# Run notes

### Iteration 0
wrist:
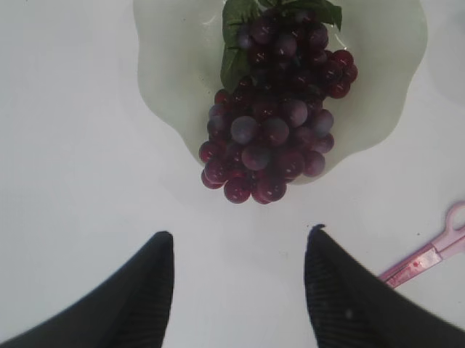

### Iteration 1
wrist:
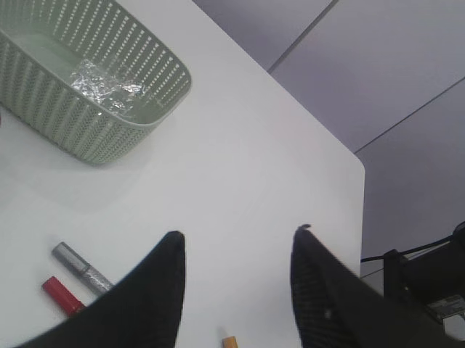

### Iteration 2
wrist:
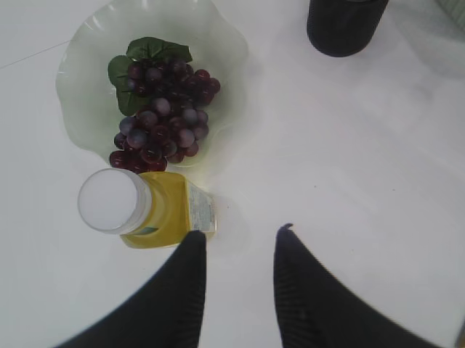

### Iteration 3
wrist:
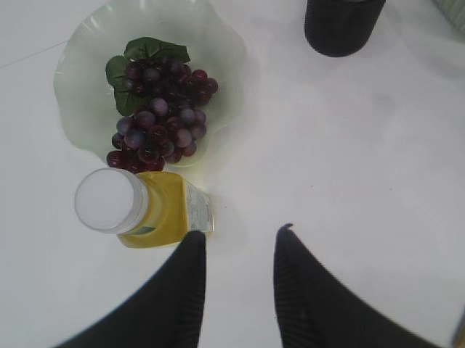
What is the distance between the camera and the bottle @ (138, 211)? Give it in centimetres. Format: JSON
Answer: {"estimate_cm": 22.1}
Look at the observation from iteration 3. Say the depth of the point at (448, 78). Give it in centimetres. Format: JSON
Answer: {"estimate_cm": 40.6}
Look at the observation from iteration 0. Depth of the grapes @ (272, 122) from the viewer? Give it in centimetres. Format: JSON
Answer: {"estimate_cm": 22.5}
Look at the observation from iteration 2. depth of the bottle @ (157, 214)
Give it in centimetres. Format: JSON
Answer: {"estimate_cm": 24.5}
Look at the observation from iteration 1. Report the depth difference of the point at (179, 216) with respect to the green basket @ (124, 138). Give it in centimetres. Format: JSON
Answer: {"estimate_cm": 7.7}
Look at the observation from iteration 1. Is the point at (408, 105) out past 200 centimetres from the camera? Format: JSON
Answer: {"estimate": false}
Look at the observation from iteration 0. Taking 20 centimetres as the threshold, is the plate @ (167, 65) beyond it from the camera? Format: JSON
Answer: {"estimate": true}
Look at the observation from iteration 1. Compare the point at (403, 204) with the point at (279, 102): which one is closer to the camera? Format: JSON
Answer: {"estimate": "point at (279, 102)"}
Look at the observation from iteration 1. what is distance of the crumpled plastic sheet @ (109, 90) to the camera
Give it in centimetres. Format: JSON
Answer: {"estimate_cm": 42.2}
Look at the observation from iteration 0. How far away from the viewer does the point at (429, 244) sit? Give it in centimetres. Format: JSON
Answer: {"estimate_cm": 33.1}
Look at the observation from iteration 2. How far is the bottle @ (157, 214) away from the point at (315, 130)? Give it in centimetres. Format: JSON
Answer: {"estimate_cm": 23.5}
